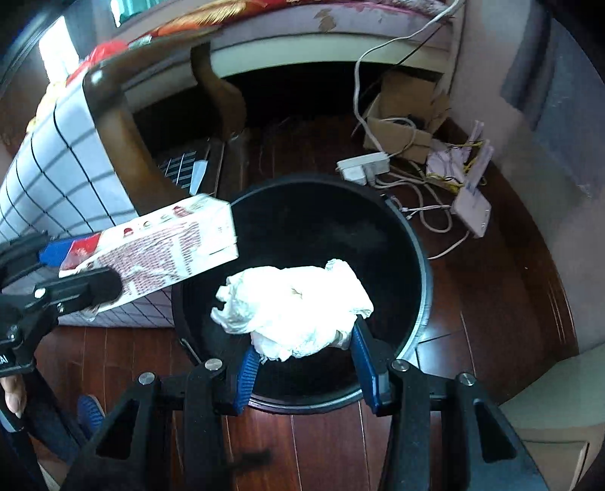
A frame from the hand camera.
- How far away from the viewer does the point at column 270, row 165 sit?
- approximately 64.0 centimeters
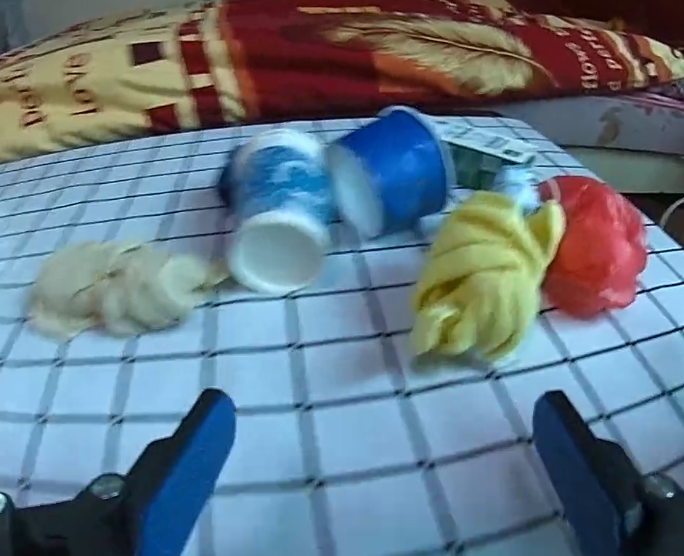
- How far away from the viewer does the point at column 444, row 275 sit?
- approximately 20.3 centimeters
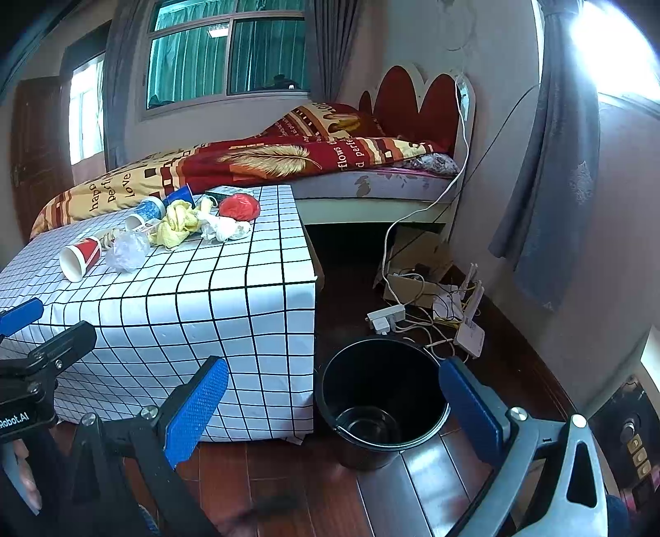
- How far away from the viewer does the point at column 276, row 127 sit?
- approximately 160.8 centimeters
